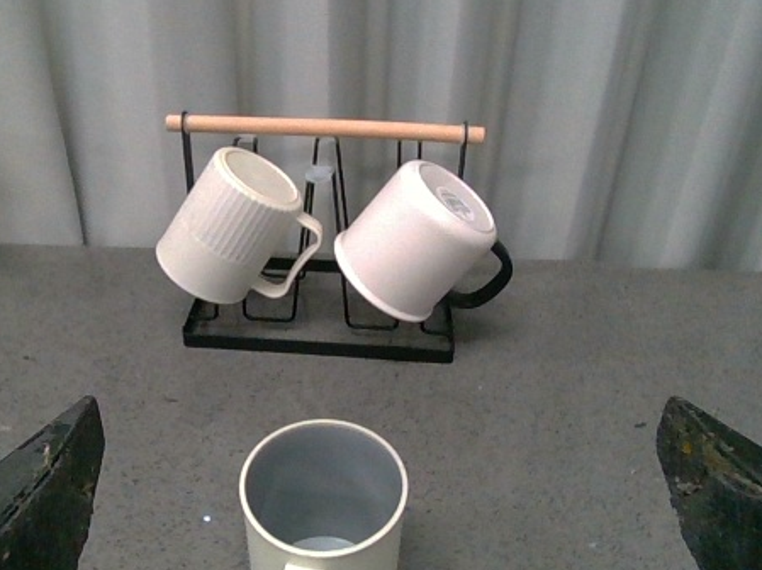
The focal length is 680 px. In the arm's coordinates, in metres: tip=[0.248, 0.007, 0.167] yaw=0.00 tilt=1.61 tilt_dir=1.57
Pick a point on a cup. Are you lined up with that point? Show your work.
Cup: pixel (323, 487)
Going straight down, the gripper lands: below the image
Offset right in the image ≈ -0.008 m
Offset up in the image ≈ 0.203 m
Image right, in the arm's axes = (cos(yaw), sin(yaw)) = (cos(0.00), sin(0.00)) = (1.000, 0.000)
Image up, in the arm's axes = (-sin(yaw), cos(yaw)) = (0.000, 1.000)
Move = offset right * image right + offset up * image up = -0.008 * (1.000, 0.000) + 0.203 * (0.000, 1.000) = (-0.008, 0.203) m
New position = tip + move = (0.248, 0.007) + (-0.008, 0.203) = (0.240, 0.210) m
Length of the move = sqrt((-0.008)^2 + 0.203^2) = 0.203 m
Lined up (within 0.02 m)? 0.203 >= 0.02, so no
